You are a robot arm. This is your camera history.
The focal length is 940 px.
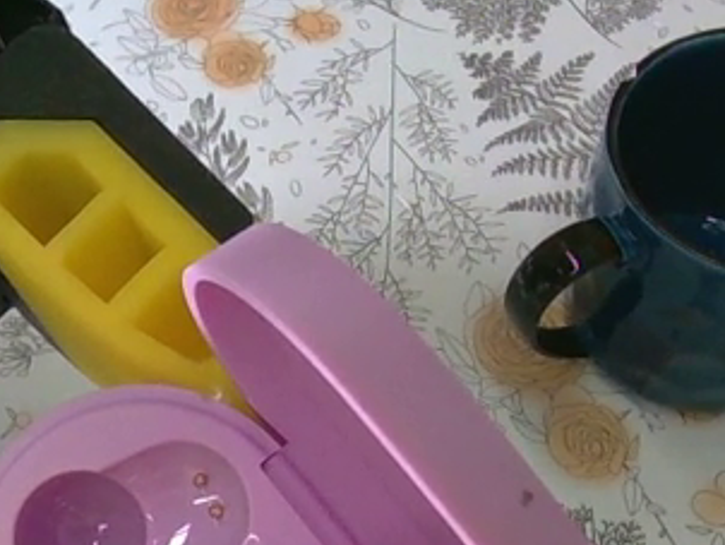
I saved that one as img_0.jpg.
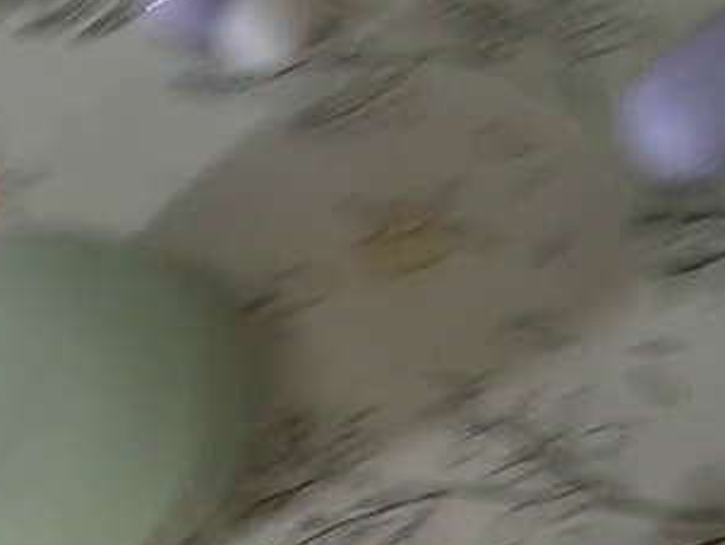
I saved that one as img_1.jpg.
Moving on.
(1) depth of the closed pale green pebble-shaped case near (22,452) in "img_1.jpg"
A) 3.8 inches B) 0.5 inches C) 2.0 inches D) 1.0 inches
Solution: A)
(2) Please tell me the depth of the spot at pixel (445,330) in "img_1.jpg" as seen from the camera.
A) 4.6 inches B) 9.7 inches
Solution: A)
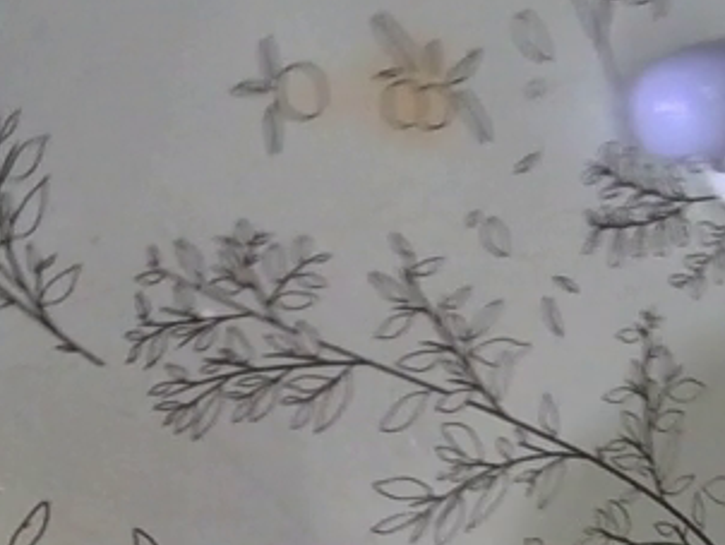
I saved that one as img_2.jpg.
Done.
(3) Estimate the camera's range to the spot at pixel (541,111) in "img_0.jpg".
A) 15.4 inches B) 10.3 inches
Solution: A)
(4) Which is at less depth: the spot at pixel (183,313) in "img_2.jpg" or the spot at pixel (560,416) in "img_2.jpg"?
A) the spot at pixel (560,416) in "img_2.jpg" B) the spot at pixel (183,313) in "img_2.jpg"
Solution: B)
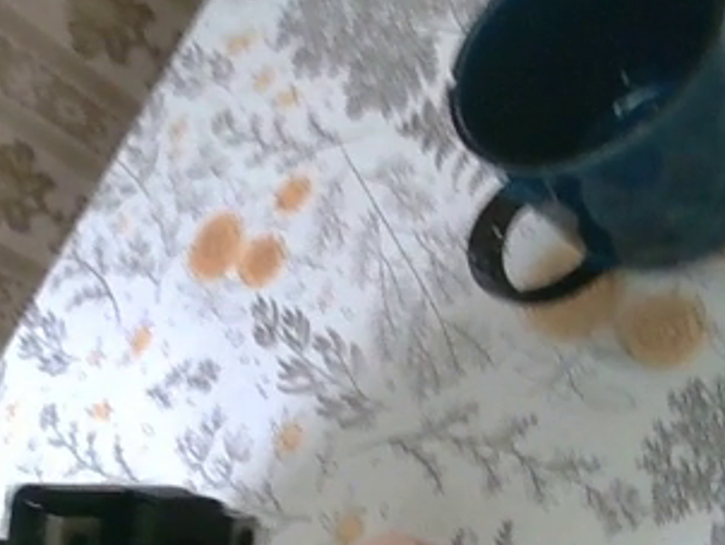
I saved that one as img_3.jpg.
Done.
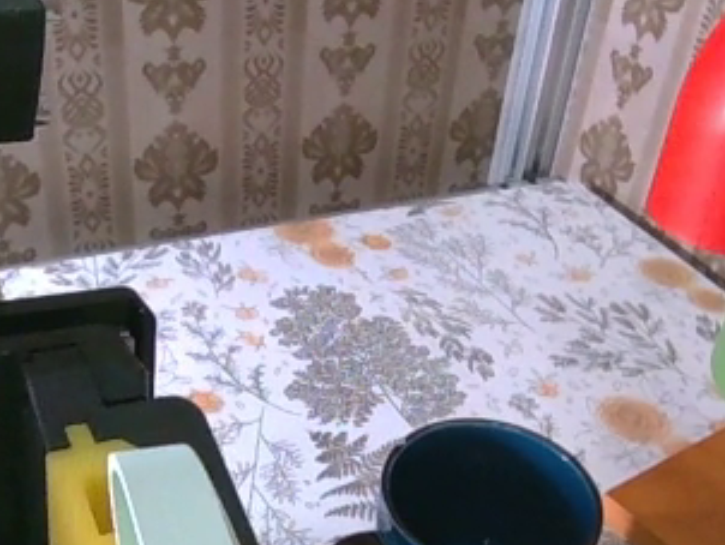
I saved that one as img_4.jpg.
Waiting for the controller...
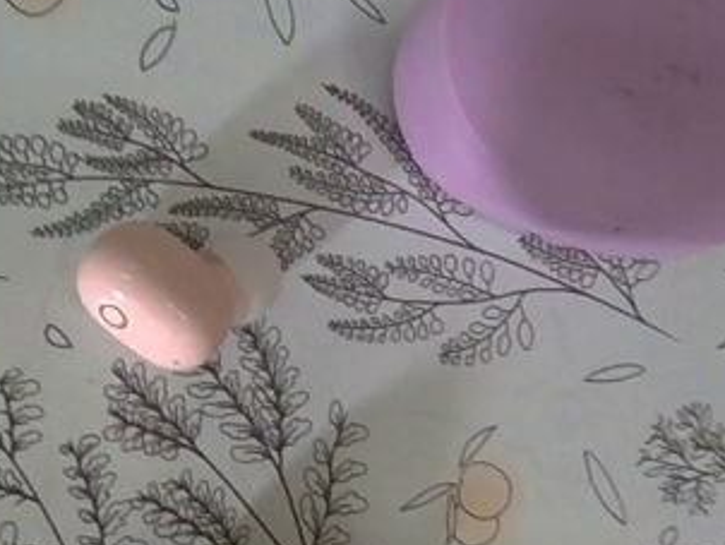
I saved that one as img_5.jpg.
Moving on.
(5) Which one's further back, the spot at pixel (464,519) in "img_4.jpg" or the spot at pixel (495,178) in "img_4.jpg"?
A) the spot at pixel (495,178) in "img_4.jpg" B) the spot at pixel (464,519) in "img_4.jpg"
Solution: A)
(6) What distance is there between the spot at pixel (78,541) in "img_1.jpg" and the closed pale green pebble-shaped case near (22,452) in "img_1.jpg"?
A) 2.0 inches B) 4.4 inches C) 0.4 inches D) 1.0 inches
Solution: C)
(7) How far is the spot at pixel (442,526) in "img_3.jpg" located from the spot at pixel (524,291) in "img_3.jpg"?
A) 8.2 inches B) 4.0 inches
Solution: B)
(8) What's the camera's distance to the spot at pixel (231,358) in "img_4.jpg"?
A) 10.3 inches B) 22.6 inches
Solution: B)
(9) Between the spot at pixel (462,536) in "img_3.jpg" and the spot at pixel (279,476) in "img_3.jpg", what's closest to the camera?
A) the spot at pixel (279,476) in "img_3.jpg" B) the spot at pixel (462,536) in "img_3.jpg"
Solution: B)
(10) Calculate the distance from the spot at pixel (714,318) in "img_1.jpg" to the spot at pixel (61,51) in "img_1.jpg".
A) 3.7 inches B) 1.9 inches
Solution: A)
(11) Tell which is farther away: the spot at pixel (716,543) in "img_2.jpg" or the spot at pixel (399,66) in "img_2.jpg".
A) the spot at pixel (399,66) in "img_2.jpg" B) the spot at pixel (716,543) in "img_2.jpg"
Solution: B)
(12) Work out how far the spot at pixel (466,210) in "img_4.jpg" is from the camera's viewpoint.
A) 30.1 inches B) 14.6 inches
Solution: A)
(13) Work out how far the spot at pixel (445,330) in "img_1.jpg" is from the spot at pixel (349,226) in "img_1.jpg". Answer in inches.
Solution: 0.7 inches
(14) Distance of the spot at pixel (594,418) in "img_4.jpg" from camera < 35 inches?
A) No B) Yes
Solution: B)
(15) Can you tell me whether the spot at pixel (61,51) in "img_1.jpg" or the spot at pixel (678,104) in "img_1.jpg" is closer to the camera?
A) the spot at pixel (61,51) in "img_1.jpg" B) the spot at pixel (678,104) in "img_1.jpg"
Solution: B)
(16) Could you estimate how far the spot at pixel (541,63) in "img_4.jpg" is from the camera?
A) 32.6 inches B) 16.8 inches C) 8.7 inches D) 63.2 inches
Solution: A)
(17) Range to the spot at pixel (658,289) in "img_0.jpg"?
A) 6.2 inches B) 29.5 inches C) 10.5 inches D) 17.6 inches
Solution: C)
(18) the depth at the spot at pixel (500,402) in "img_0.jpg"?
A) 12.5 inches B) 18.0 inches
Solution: A)
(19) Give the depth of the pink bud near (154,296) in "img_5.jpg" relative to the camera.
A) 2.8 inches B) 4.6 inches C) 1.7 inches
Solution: B)
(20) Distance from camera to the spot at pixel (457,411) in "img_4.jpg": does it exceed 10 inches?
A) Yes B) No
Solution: A)
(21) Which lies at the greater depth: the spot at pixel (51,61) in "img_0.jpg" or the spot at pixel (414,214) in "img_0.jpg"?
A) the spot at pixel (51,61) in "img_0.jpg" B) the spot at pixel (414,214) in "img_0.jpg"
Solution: B)
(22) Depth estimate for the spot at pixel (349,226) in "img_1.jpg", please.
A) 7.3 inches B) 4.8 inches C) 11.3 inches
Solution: B)
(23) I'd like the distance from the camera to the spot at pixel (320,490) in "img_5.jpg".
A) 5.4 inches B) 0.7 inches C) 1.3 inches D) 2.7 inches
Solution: A)
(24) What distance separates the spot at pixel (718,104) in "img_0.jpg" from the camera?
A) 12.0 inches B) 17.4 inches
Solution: A)
